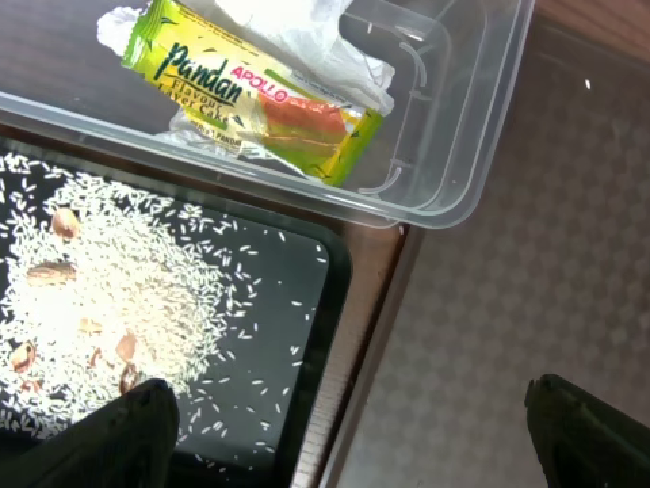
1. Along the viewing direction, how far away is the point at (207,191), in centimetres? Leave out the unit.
28.3
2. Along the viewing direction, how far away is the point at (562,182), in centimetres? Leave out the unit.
29.9
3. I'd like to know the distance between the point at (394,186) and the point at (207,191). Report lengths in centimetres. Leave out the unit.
12.0
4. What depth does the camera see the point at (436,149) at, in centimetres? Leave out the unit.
26.4
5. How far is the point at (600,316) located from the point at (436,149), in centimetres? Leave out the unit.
17.6
